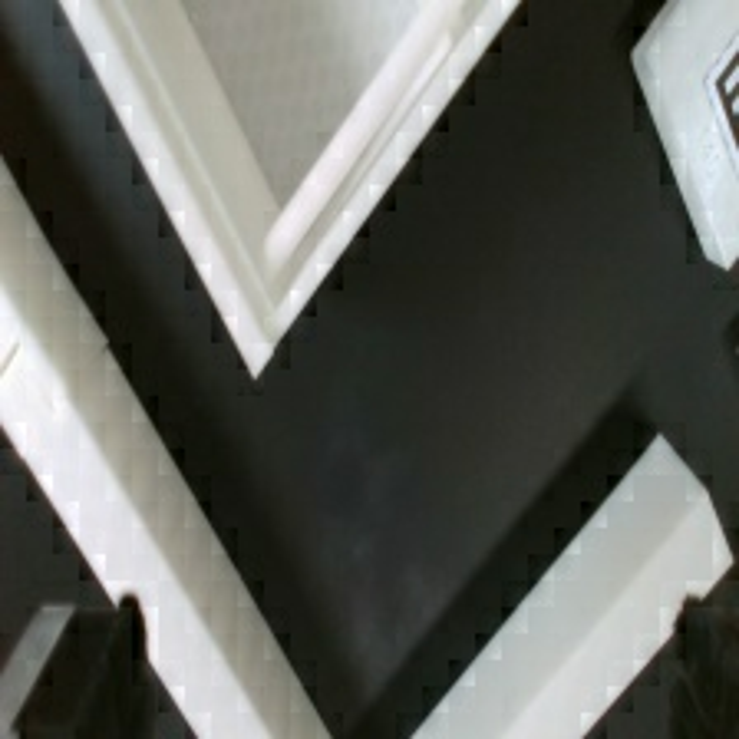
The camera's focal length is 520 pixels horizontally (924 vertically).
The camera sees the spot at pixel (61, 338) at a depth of 7 in.
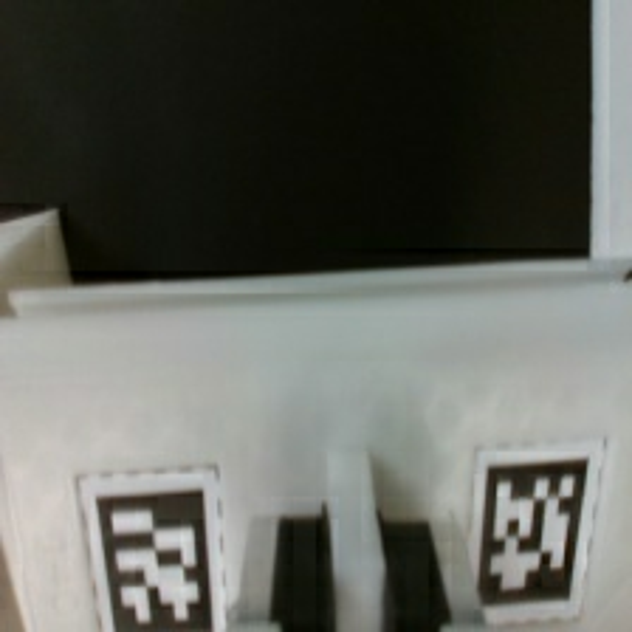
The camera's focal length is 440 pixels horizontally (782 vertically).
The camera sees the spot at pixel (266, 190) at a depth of 5 in.
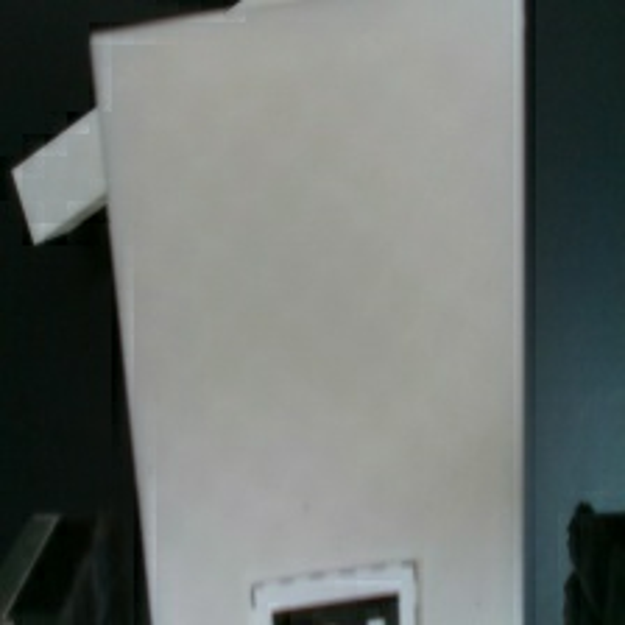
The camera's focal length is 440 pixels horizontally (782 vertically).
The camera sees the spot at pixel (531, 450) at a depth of 9 in.
